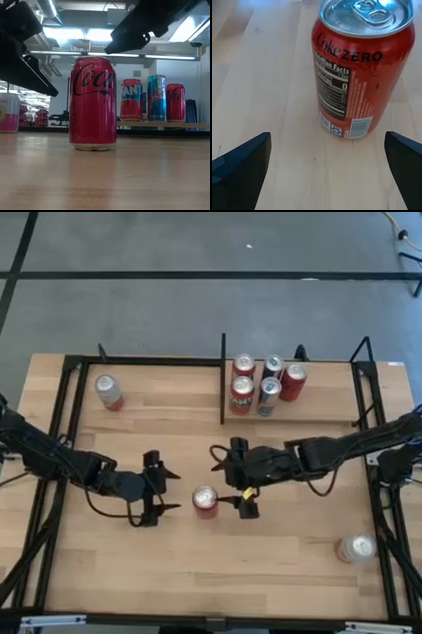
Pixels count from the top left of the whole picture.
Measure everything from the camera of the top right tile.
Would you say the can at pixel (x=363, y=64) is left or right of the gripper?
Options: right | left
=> right
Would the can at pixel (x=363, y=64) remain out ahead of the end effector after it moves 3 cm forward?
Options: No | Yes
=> No
